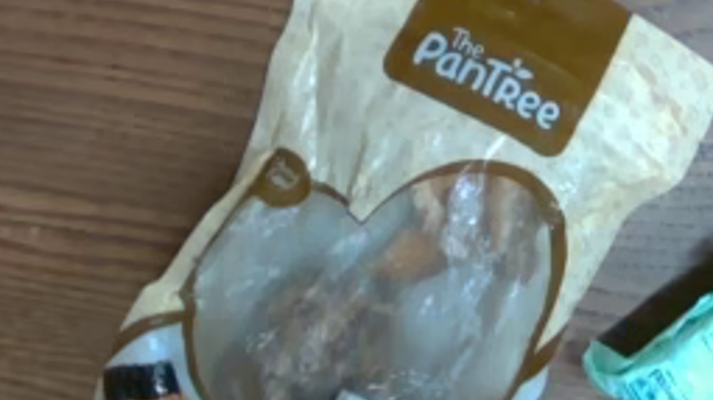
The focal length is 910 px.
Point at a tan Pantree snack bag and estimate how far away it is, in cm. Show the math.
Location: (487, 110)
Opposite edges: (239, 171), (558, 333)
Span in pixels = √((558 − 239)² + (333 − 171)²) = 358 px
Actual span ≈ 13.0 cm
Depth = focal length × actual span / span in pixels = 910 × 13.0 / 358 = 33.0 cm
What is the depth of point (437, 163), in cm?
30.6
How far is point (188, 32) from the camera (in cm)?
34.1
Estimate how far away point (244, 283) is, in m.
0.32
